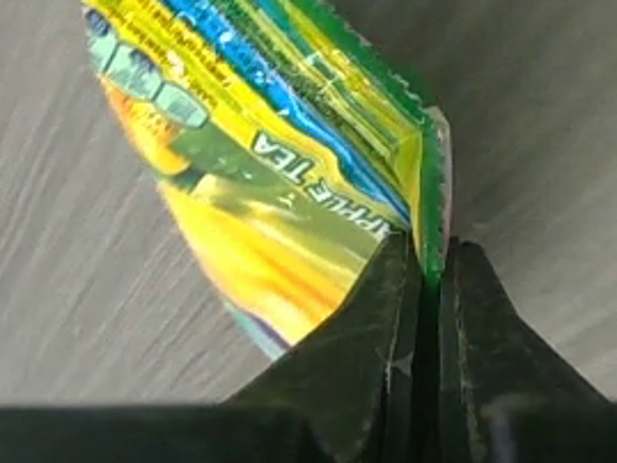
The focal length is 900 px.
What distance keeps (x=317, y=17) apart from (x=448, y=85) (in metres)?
0.08

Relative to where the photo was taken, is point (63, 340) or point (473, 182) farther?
point (63, 340)

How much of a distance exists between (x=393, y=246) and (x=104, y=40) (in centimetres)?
6.8

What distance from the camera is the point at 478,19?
0.664 feet

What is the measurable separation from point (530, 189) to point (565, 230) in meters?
0.01

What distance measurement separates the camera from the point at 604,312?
228mm

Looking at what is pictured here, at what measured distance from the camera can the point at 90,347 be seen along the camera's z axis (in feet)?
1.27

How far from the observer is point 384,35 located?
220 millimetres

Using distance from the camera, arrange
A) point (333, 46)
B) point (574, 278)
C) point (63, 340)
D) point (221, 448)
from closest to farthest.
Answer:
point (221, 448), point (333, 46), point (574, 278), point (63, 340)

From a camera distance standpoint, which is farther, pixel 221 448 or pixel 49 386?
pixel 49 386

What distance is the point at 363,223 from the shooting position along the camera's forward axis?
0.15 meters

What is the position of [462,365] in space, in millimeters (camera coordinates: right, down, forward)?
(15, 13, 90)

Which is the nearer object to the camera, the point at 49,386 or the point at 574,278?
the point at 574,278

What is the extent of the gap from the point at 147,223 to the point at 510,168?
14.4cm

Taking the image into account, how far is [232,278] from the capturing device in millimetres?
180

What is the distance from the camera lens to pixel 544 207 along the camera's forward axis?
22.1cm

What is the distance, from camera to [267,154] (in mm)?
155

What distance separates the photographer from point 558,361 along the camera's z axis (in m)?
0.09

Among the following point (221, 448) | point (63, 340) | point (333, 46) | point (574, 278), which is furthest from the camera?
point (63, 340)

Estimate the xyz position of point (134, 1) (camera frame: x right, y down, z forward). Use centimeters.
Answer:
(-3.0, -4.0, 15.7)

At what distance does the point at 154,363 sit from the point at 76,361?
5.0 centimetres

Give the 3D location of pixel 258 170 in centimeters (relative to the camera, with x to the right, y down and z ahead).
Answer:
(-0.8, -1.1, 15.9)

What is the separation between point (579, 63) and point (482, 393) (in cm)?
13.1
